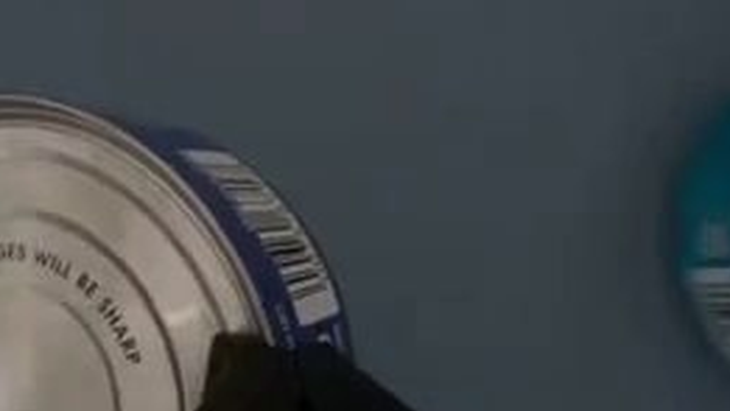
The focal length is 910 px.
Depth to the point at (356, 124), please. (Unit: cm) Digits only.
Answer: 20.7
Is the point at (68, 23) at less than 40 centimetres from the camera? Yes or no?
Answer: Yes
How far off is the point at (395, 185) from whoever took this picture in cm? Digits only.
Answer: 20.8
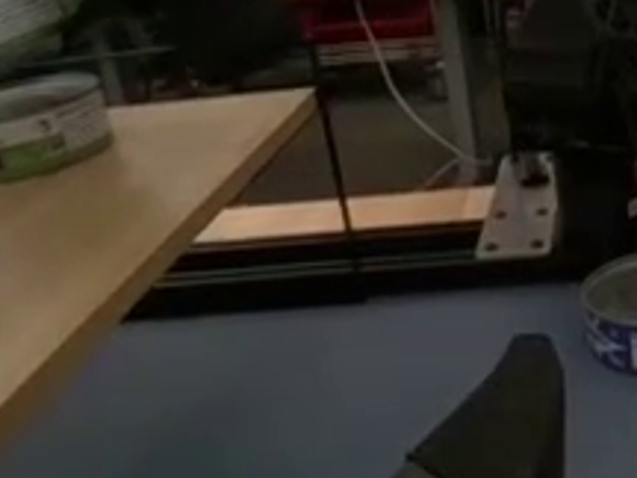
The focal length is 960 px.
Depth to the point at (570, 146), please. (Unit: cm) Digits only.
Answer: 58.9
Is the point at (28, 352) at less than 70 centimetres from the camera? Yes or no?
Answer: Yes
How far off is the point at (101, 272) from whoever took this picture in cm? Digits only.
Answer: 38.9
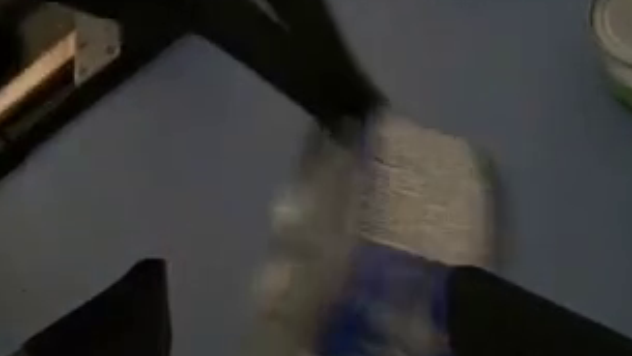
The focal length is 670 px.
Depth to the point at (108, 119), please. (Unit: cm) Digits only.
Answer: 53.7
Is the point at (546, 330) at less than 5 centimetres from the camera? Yes or no?
Answer: No
How far off is the point at (473, 218) from whoever took this picture in cm? Digits only.
Answer: 13.2
